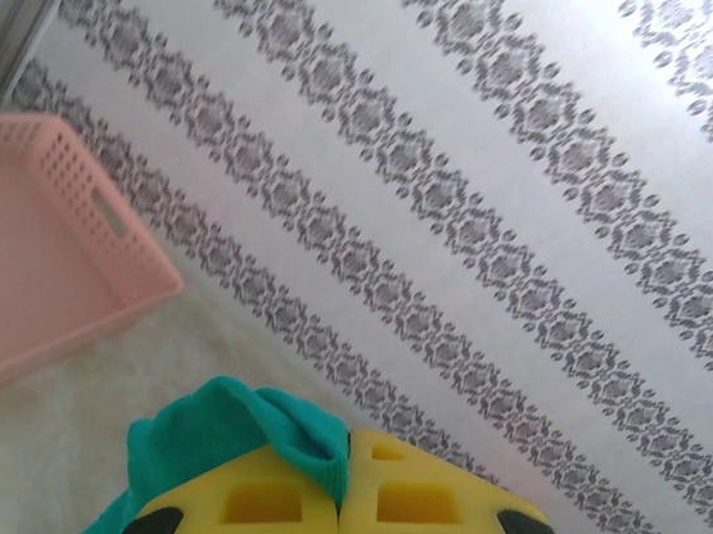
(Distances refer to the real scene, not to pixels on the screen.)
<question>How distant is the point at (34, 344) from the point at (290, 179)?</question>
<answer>32.0 cm.</answer>
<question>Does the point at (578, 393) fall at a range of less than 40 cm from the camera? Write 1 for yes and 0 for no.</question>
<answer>0</answer>
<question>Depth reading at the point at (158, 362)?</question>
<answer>58.0 cm.</answer>
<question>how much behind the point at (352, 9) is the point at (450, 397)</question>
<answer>22.9 cm.</answer>
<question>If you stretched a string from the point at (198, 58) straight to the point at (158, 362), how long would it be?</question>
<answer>34.4 cm.</answer>
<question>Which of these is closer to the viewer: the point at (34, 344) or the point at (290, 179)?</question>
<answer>The point at (34, 344).</answer>
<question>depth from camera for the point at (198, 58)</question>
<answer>53.4 cm.</answer>
